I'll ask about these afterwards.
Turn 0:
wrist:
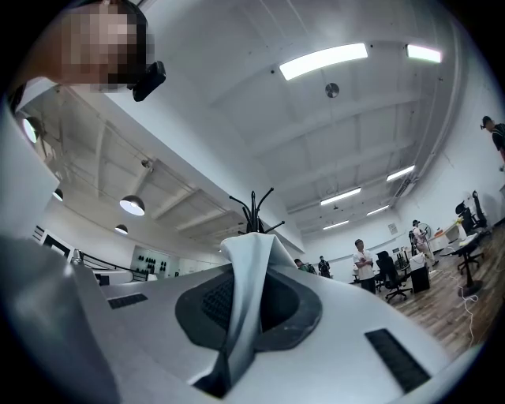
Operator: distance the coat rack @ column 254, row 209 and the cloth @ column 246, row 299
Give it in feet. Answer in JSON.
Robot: {"answer_ft": 2}
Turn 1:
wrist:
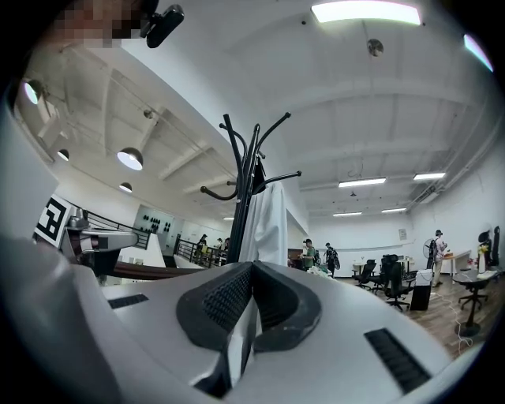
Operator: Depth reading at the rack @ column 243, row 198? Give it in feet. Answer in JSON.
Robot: {"answer_ft": 1}
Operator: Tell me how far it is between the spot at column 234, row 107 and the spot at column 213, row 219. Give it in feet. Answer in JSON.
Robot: {"answer_ft": 19}
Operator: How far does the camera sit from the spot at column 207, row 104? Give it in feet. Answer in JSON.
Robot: {"answer_ft": 3}
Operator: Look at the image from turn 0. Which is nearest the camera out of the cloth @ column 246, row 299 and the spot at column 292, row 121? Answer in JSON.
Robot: {"answer": "cloth @ column 246, row 299"}
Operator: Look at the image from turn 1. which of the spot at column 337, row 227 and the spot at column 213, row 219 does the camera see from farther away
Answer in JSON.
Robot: {"answer": "spot at column 213, row 219"}
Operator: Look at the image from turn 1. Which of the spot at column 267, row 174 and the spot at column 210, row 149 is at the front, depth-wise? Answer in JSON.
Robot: {"answer": "spot at column 267, row 174"}
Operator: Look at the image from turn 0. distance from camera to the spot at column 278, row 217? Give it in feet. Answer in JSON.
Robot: {"answer_ft": 10}
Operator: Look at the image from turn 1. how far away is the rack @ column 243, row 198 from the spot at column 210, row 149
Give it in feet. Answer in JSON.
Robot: {"answer_ft": 11}
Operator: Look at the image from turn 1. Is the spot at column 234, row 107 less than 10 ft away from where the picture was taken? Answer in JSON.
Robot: {"answer": true}
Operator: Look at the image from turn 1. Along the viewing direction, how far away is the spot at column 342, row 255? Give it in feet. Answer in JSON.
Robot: {"answer_ft": 15}
